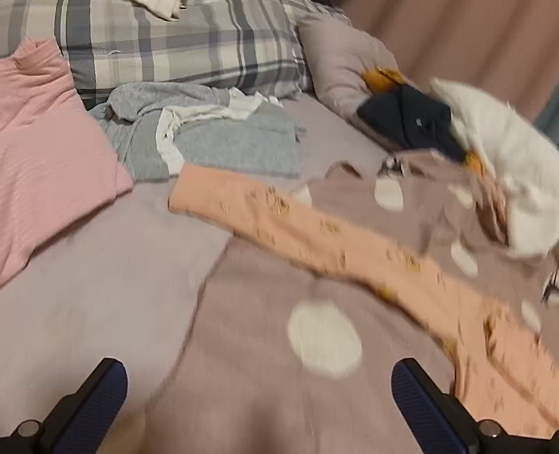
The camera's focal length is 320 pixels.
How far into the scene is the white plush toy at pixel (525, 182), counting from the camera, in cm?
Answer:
51.2 cm.
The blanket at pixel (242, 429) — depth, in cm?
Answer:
Around 16.2 cm.
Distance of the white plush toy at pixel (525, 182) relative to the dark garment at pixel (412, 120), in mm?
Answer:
Just about 280 mm.
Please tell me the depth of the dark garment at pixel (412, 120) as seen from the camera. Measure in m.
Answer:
Roughly 0.608 m.
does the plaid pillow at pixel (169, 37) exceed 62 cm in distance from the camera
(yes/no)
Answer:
no
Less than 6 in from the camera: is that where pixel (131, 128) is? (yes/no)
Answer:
no
